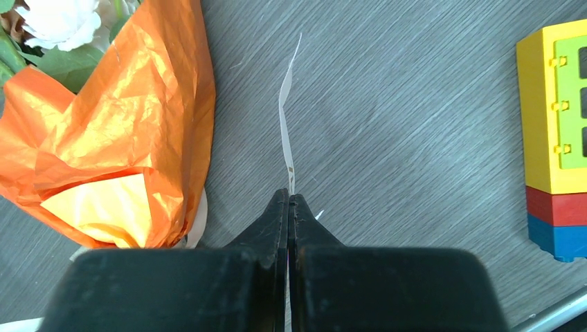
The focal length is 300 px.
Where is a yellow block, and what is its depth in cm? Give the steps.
Position in the image: (551, 179)
Opposite edges: (551, 26), (551, 193)
Apparent size = 193 − 26 = 167 px
Real size ≈ 9.4 cm
Distance = focal length × real size / apparent size = 300 × 9.4 / 167 = 16.9 cm
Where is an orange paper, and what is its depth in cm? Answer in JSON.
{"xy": [104, 148], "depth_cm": 16.4}
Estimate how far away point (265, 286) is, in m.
0.048
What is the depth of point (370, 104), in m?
0.224
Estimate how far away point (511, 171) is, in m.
0.205
